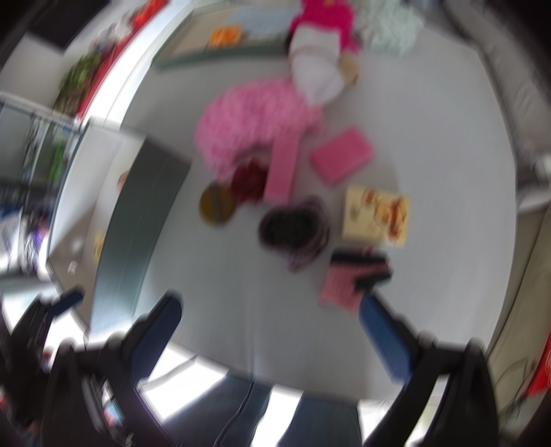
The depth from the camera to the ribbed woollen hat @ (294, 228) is 18 centimeters.
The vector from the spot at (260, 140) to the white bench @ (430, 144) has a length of 23 centimeters.
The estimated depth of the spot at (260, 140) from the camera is 21 centimeters.
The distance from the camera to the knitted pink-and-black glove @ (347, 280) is 19 centimeters.
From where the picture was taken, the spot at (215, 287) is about 26 centimeters away.
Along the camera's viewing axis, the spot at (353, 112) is 23 centimeters out.
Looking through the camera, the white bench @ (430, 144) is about 21 centimeters away.
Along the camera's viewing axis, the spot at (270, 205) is 25 centimeters out.
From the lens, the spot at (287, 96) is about 19 centimeters away.
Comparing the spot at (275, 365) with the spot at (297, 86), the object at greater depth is the spot at (275, 365).
